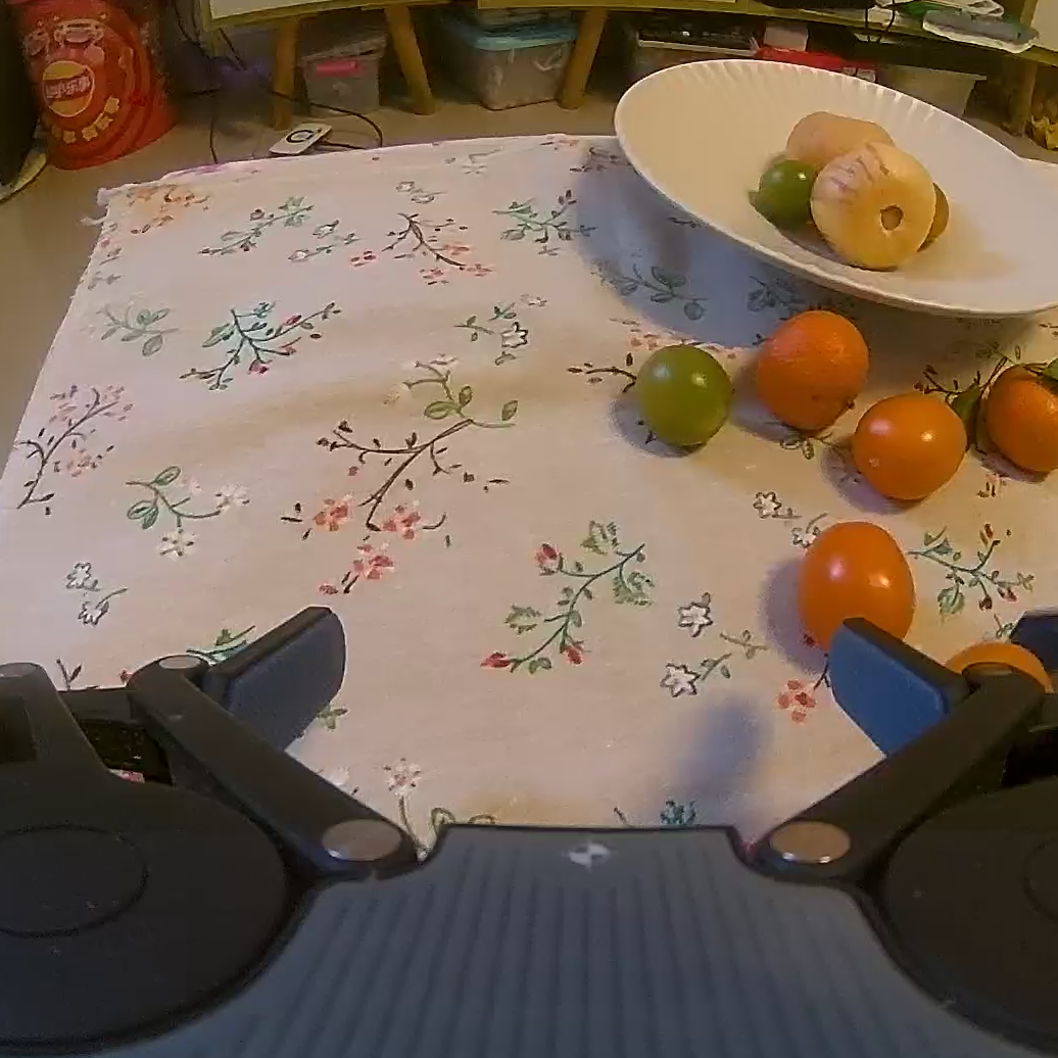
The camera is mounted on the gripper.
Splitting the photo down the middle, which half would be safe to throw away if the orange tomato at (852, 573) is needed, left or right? left
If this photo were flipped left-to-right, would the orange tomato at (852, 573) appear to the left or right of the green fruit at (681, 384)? left
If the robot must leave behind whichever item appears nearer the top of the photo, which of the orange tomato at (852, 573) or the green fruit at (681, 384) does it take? the orange tomato
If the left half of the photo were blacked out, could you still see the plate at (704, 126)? yes
